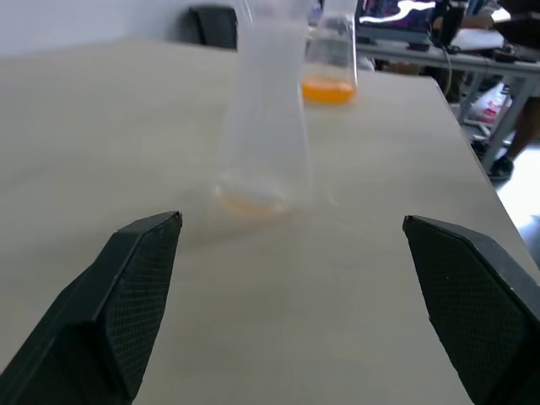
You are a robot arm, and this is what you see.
[request] Answer this for the image: the surface at (479, 342) closer to the camera than the surface at (423, 234)? Reply YES or NO.
[reply] YES
[request] I need to know if the surface at (410, 224) is closer than 5cm to the camera. Reply YES or NO.
[reply] NO
[request] Along the viewing direction, how far away is the surface at (286, 212)? Measure in centimeters. Round it.
[reply] 27
[request] the depth at the surface at (463, 231)? Measure in centimeters. Round it.
[reply] 8
[request] Please tell me the depth of the surface at (483, 274) as seen from the camera. Measure in centimeters. Round it.
[reply] 7
[request] Work out how far the surface at (485, 319) is from the camera's viewpoint. Measure in centimeters. Round it.
[reply] 7
[request] How far is the surface at (485, 319) away from the surface at (483, 274)? Measure in centimeters. Round it.
[reply] 1
[request] The surface at (423, 234) from the surface at (479, 342), distance? Measure in centimeters. Round it.
[reply] 3
